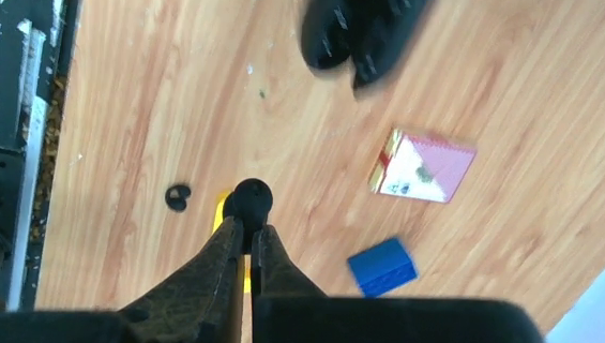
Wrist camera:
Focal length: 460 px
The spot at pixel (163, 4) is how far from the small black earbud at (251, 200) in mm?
Somewhere around 254 mm.
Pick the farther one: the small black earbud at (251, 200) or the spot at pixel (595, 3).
Looks like the spot at pixel (595, 3).
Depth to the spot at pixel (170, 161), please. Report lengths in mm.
It's about 409 mm away.
